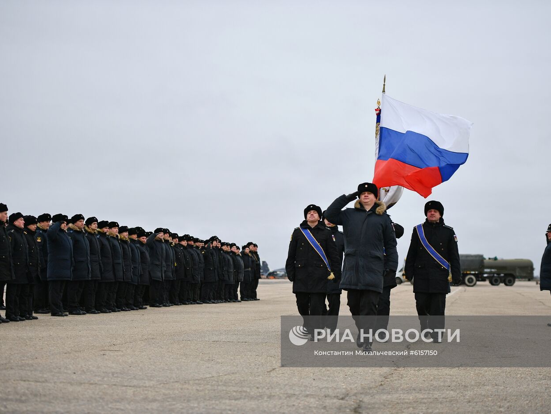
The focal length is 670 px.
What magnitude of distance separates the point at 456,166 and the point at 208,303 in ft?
35.0

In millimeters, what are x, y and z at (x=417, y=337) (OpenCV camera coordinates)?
(2135, 1946, 10077)

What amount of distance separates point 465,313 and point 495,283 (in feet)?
159

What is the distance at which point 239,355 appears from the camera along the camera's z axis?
24.6 ft

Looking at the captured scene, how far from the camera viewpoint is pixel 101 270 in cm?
1482

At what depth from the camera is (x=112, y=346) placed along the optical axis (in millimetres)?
7945

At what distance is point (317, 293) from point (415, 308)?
10.8 meters

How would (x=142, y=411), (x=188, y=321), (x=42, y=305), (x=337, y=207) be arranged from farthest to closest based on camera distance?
(x=42, y=305) > (x=188, y=321) > (x=337, y=207) > (x=142, y=411)

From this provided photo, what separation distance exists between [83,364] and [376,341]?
14.5 feet

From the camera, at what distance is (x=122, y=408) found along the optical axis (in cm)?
461

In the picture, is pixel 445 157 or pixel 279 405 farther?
pixel 445 157

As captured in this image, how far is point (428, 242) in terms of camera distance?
9.72 metres

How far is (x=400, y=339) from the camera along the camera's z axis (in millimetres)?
9822

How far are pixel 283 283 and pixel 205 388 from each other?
61.7 meters

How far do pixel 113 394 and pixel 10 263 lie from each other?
7.34 m

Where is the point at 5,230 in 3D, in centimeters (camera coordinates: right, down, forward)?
(-470, 40, 1177)

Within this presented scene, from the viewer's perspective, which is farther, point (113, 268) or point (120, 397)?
point (113, 268)

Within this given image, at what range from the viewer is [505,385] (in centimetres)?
600

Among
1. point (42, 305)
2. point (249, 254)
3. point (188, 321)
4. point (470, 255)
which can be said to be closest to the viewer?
point (188, 321)

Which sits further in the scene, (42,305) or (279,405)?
(42,305)

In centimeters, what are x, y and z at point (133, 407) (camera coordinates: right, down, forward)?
(-98, 138, 464)

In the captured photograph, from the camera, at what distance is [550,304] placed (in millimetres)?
23066

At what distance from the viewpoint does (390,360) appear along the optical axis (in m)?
7.60
